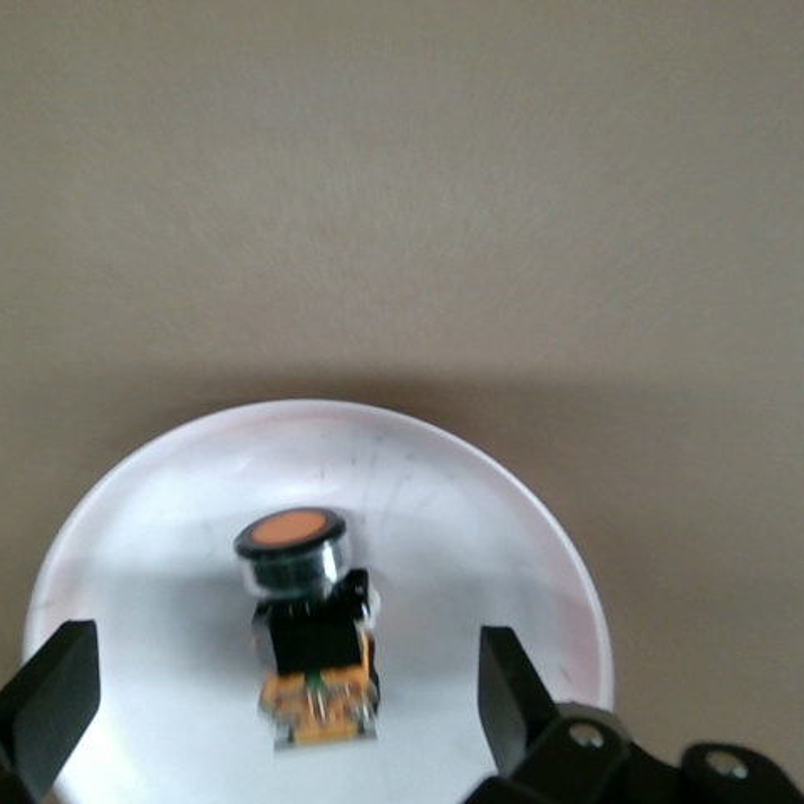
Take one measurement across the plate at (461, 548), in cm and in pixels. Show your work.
True span ≈ 18.0 cm
Edge pixels: (30, 602), (598, 602)
Span in pixels = 598 - 30 = 568 px
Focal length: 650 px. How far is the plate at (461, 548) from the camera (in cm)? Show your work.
Depth = focal length * true span / span in pixels = 650 * 18.0 / 568 = 20.6 cm
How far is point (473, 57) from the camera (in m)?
0.195
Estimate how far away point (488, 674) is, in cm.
13.9
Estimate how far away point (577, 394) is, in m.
0.207
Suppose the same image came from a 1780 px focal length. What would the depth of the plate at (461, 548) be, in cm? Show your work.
Depth = focal length * true span / span in pixels = 1780 * 18.0 / 568 = 56.4 cm
